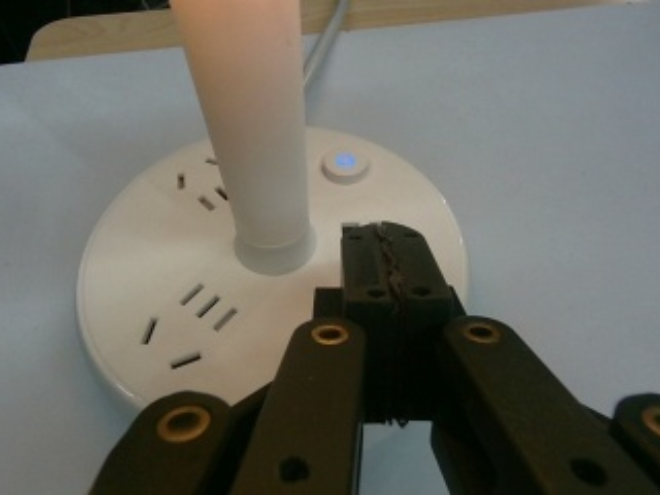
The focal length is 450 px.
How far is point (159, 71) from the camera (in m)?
0.24
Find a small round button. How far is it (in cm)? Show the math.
Location: (343, 163)
Edge pixels: (322, 166), (368, 166)
Apparent span = 368 - 322 = 46 px
Actual span ≈ 1.5 cm
Distance = focal length · actual span / apparent span = 450 · 1.5 / 46 = 14.7 cm
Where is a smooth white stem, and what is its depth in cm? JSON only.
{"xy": [240, 34], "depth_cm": 7.4}
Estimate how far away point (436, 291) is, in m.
0.08
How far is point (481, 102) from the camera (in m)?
0.23
